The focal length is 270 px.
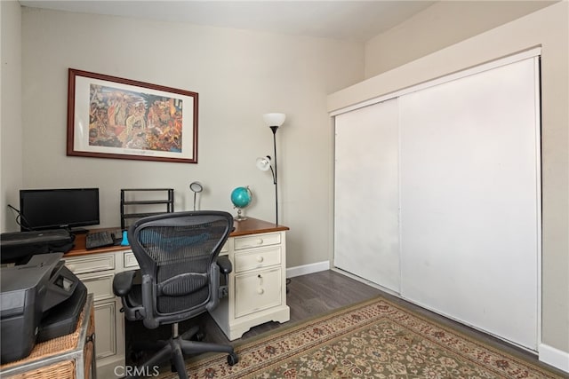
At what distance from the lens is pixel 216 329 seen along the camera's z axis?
214 cm

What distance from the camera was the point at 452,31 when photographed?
9.21 feet

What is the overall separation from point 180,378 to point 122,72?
7.70 ft

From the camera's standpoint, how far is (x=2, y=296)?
2.38 feet

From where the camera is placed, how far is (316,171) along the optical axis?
3451mm

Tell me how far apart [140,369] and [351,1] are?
11.4 feet

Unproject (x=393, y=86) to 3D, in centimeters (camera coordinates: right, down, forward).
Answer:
(110, -104, 269)

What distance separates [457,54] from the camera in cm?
218

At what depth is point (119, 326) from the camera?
1.62 meters

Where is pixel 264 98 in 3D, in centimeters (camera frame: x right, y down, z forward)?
(-23, -104, 305)

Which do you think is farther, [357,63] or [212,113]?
[357,63]

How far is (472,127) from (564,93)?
0.55 m

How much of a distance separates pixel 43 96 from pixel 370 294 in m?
3.35

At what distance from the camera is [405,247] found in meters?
2.67

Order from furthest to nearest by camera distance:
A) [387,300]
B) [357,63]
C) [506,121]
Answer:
[357,63] → [387,300] → [506,121]

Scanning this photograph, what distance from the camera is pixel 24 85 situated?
1943mm

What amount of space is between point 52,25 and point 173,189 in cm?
152

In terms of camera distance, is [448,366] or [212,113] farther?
[212,113]

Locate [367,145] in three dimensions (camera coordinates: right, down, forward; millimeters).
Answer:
(952, -509, 3064)

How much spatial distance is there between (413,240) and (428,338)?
2.89 ft

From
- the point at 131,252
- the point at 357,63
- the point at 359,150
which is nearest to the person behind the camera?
the point at 131,252

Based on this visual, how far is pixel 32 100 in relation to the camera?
197 cm
